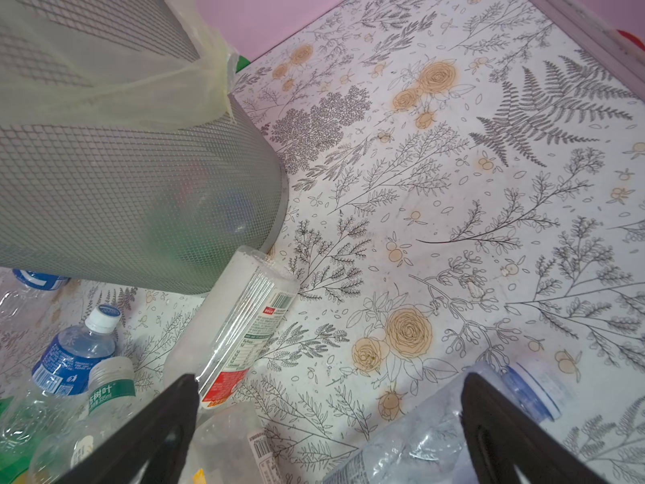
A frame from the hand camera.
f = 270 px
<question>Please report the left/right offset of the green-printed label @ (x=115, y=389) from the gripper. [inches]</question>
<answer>left: 9.0 in</answer>
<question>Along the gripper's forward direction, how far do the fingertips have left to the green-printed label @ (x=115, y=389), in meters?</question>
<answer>about 0.132 m</answer>
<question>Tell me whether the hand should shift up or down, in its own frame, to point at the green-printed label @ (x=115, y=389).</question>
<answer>down</answer>
